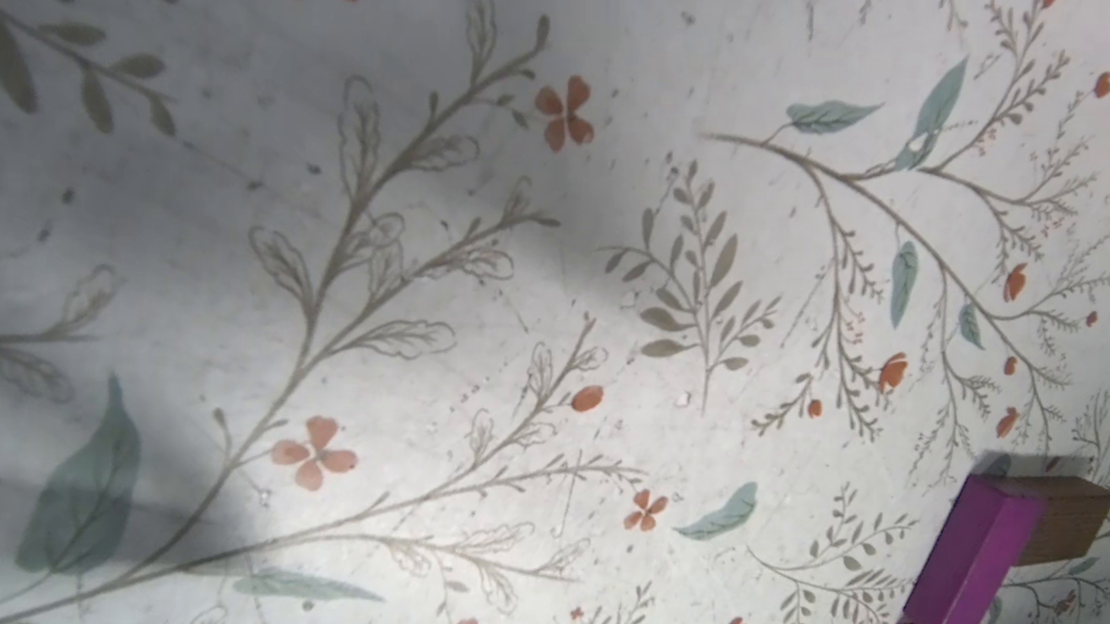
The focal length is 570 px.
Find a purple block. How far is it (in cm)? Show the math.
Location: (988, 529)
Edges: (937, 542), (1005, 577)
Span in pixels = √((1005 - 937)² + (577 - 542)²) = 76 px
Real span ≈ 2.9 cm
Distance = focal length · real span / span in pixels = 570 · 2.9 / 76 = 21.8 cm
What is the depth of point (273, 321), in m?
0.097
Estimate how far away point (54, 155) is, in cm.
7.8
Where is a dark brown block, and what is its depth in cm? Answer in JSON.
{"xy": [1078, 501], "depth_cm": 22.1}
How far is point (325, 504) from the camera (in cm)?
11.2
